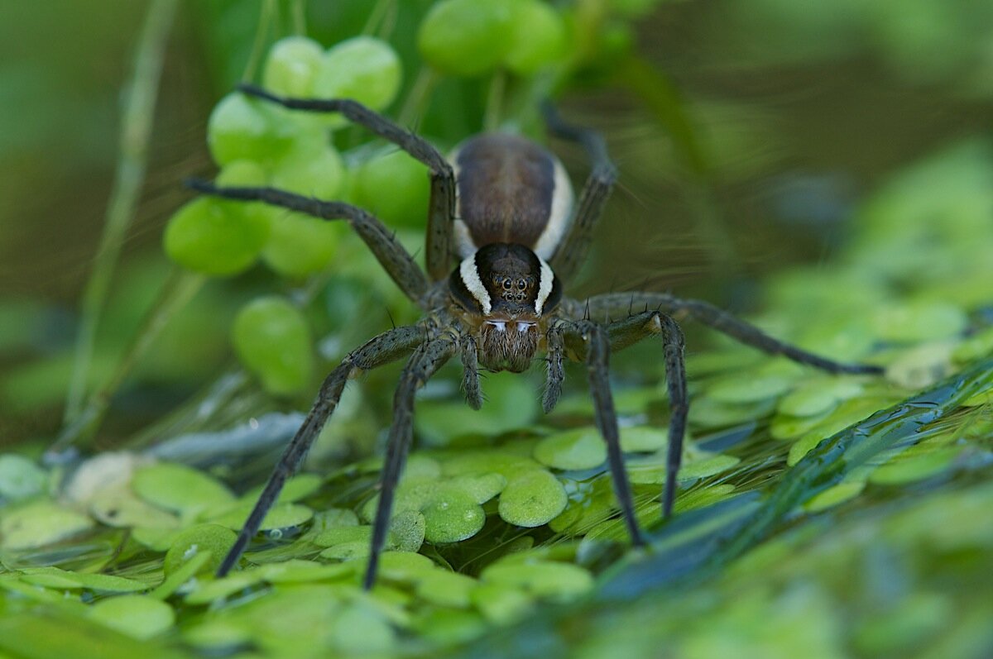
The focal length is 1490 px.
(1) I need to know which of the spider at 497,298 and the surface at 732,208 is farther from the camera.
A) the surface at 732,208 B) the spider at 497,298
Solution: A) the surface at 732,208
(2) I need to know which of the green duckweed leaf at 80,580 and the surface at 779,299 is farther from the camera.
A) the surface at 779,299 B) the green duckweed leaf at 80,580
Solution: A) the surface at 779,299
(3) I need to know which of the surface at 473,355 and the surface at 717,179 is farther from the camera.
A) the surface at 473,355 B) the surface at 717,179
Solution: B) the surface at 717,179
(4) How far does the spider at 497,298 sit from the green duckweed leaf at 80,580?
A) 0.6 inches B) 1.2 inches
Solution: B) 1.2 inches
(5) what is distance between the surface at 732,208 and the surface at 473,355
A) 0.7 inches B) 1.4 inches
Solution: B) 1.4 inches
